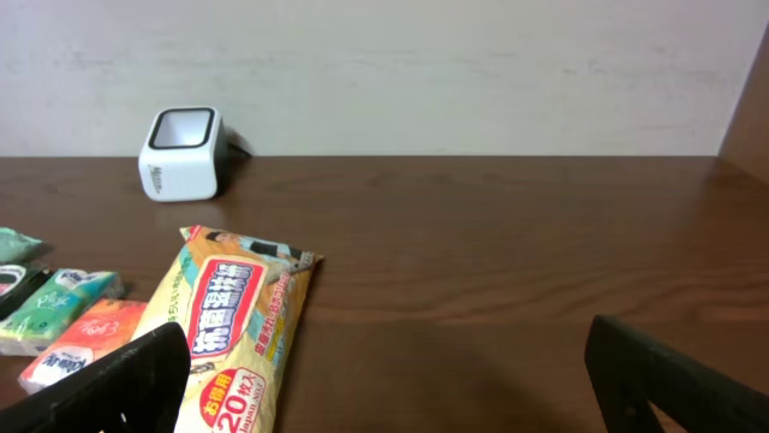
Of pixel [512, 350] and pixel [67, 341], pixel [512, 350] is lower.
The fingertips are 16.5 cm off the table.
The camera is 24.5 cm above the table.
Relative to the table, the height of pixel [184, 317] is 4.7 cm.
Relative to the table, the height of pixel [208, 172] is 4.0 cm.
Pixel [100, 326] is 3.0 cm above the table.
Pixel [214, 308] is 5.3 cm above the table.
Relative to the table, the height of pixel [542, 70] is 12.6 cm.
